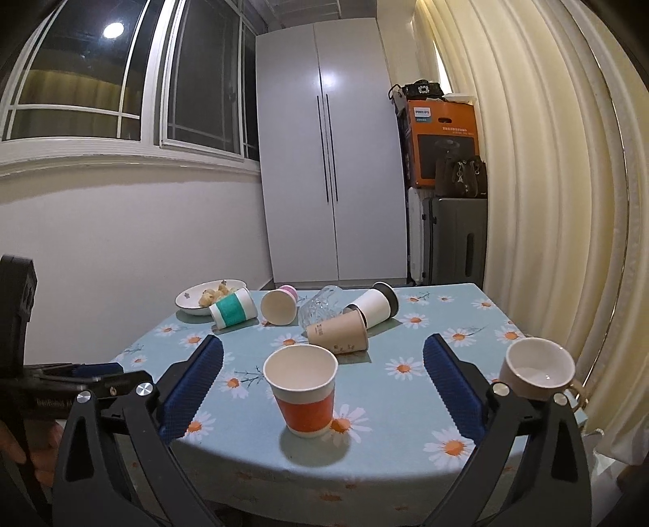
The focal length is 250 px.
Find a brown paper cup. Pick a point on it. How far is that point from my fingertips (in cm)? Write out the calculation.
Where the fingertips would meet: pixel (323, 338), depth ≈ 12.9 cm
Brown paper cup: pixel (343, 333), depth ≈ 36.5 cm
Ahead = object depth - fingertip depth = 36.5 - 12.9 = 23.6 cm
Right of the fingertips ≈ 3.3 cm
Down from the fingertips ≈ 6.0 cm
Distance = √(ahead² + right² + down²) = √(23.6² + 3.3² + 6.0²) = 24.6 cm
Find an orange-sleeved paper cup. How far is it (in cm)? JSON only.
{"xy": [300, 372], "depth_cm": 24.9}
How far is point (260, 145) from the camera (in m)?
1.64
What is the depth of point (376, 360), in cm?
36.5
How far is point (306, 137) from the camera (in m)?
1.57
